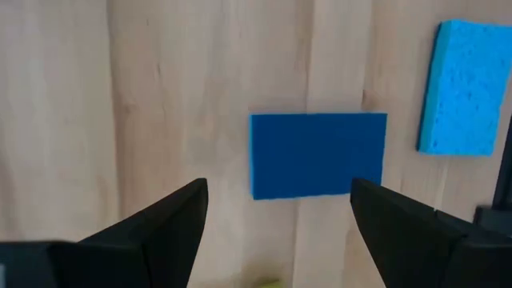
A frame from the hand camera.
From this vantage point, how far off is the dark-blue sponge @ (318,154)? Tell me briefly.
Maybe 198 millimetres.
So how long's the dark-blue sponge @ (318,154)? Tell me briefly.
107 millimetres.
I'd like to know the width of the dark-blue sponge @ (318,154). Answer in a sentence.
It's about 64 millimetres across.
